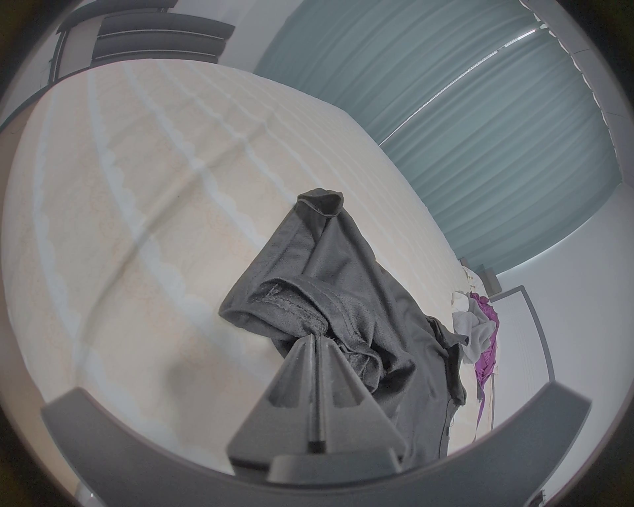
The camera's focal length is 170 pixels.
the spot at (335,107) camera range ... 33 in.
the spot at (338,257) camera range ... 8 in.
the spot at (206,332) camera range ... 4 in.
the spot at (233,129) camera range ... 7 in.
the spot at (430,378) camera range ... 8 in.
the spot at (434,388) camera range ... 8 in.
